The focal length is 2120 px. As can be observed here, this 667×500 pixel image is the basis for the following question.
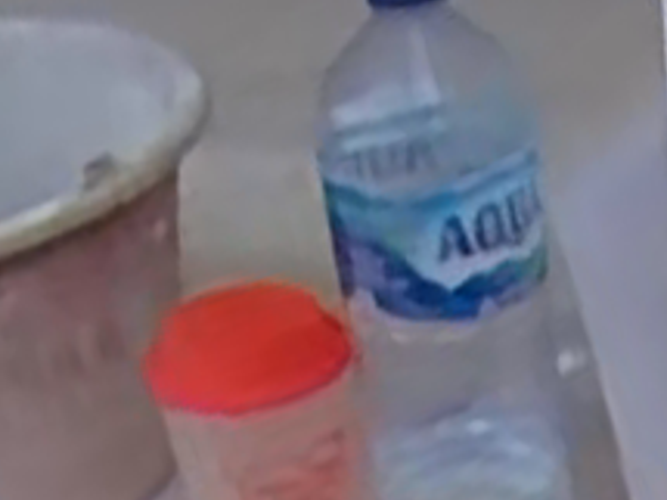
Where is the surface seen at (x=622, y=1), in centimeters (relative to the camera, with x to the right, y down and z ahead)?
(20.4, -17.6, 149.1)

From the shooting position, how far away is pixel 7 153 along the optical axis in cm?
111.7

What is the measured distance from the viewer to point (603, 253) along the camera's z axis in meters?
0.82

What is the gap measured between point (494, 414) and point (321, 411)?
74 millimetres

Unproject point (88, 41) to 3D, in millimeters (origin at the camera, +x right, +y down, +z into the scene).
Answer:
(-120, -103, 1073)

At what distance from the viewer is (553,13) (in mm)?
1472

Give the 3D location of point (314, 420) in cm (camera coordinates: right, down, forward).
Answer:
(-0.7, 6.9, 86.7)

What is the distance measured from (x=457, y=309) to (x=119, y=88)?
351 mm

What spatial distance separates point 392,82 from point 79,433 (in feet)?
0.93

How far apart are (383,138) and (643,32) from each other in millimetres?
762

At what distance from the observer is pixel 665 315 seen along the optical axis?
0.82 m

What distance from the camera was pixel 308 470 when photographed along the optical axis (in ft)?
2.88

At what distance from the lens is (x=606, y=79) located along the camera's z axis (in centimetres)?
149.5

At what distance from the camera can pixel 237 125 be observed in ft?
4.86

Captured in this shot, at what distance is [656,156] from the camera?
0.82 metres

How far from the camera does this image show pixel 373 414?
88.0 centimetres
